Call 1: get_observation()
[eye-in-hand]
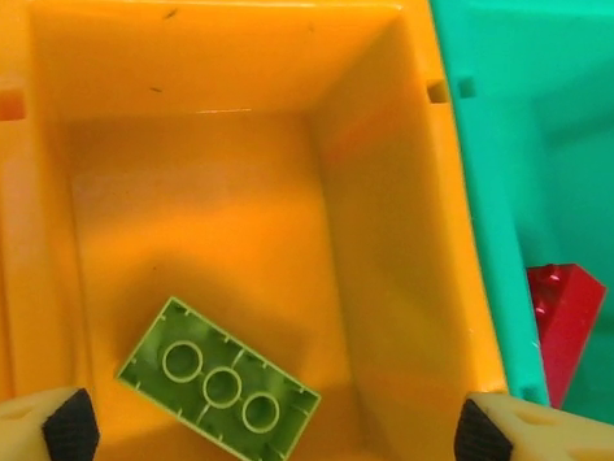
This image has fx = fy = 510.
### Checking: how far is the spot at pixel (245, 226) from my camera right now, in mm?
201 mm

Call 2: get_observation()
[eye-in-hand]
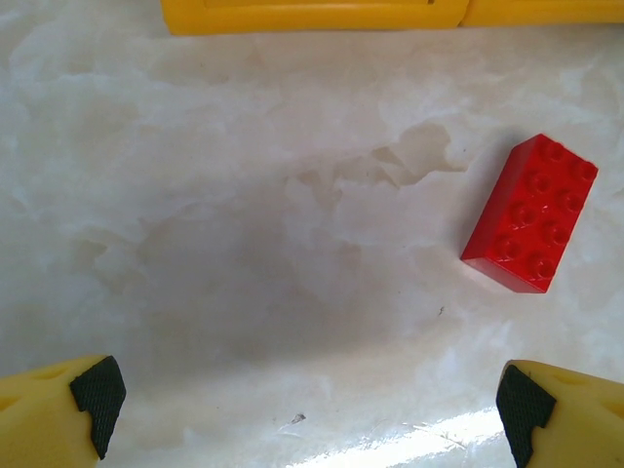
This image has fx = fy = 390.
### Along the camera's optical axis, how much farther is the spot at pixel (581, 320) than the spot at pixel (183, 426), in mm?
27 mm

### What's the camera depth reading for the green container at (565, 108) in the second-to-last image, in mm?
245 mm

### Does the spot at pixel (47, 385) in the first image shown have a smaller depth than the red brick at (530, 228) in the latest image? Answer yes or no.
Yes

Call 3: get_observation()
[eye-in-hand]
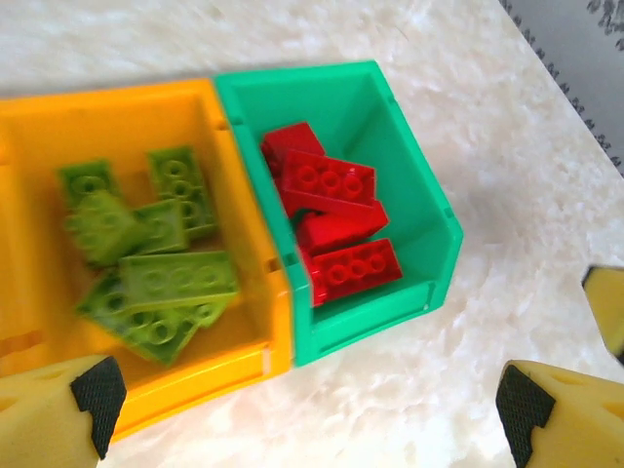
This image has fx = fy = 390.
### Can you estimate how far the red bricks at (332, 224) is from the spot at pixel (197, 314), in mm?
108 mm

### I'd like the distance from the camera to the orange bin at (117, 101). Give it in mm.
210 mm

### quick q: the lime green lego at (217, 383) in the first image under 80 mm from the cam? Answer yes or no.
No

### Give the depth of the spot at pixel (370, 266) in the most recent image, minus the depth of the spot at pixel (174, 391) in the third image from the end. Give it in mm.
115 mm

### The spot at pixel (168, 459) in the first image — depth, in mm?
179 mm

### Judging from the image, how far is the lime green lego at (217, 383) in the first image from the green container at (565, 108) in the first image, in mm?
200 mm

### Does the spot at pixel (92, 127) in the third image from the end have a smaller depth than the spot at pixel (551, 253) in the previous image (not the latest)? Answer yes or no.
No

